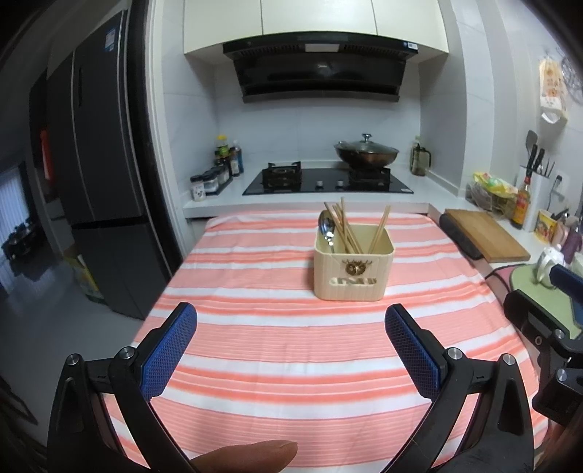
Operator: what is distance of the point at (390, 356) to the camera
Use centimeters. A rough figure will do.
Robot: 33 cm
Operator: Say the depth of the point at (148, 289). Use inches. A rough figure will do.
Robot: 42 in
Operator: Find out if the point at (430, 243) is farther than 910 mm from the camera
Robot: nope
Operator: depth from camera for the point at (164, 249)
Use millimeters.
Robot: 915 mm
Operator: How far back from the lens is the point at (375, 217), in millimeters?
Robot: 782 mm
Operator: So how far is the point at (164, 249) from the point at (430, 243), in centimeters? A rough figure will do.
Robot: 106 cm
